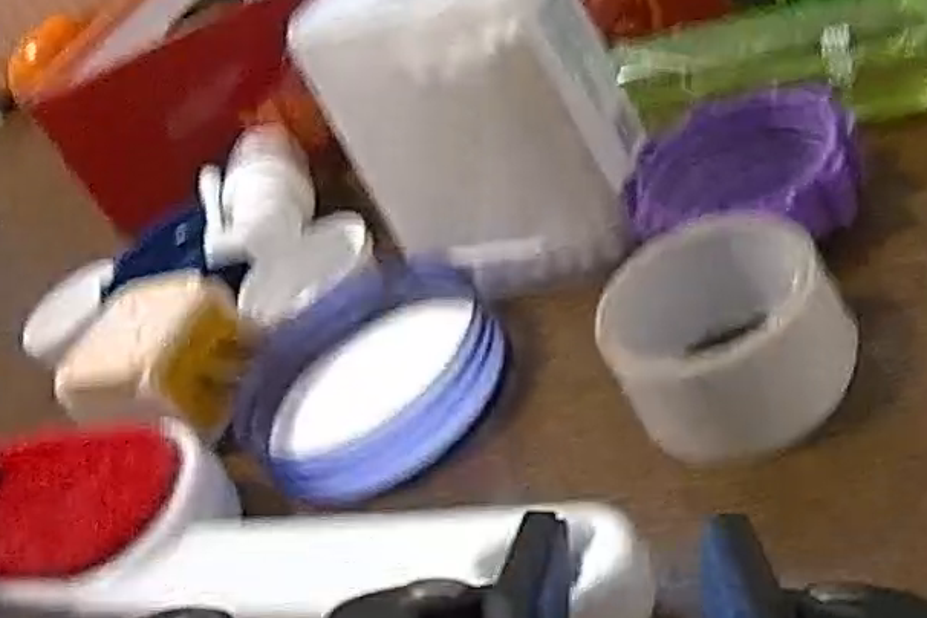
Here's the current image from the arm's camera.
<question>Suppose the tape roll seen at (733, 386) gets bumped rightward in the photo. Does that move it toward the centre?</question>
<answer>no</answer>
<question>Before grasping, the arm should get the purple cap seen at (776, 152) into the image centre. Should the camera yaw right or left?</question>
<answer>right</answer>
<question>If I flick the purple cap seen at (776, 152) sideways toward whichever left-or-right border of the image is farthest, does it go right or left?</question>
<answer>left</answer>
